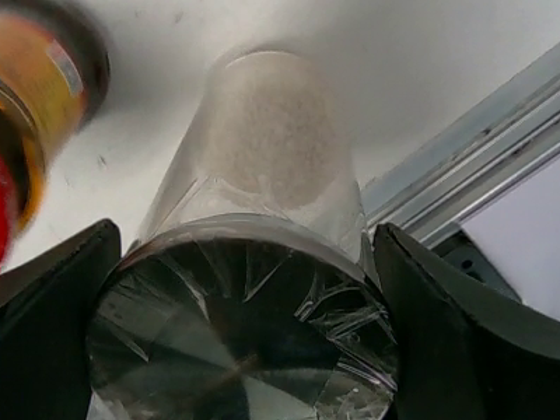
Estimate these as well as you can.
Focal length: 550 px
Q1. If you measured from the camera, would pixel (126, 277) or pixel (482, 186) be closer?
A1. pixel (126, 277)

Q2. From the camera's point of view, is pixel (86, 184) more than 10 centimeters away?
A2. yes

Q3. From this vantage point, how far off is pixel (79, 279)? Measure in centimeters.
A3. 11.8

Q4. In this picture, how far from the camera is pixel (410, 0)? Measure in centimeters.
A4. 24.1

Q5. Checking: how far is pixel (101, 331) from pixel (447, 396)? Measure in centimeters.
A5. 6.4

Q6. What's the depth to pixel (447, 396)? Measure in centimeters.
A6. 9.4

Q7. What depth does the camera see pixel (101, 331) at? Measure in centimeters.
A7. 10.7

